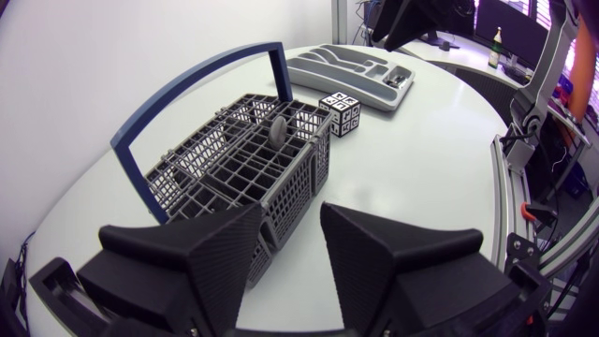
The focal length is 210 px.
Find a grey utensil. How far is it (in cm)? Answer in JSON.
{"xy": [279, 128], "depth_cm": 21.0}
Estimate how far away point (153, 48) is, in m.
0.49
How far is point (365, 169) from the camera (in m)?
0.34
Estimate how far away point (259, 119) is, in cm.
25.9
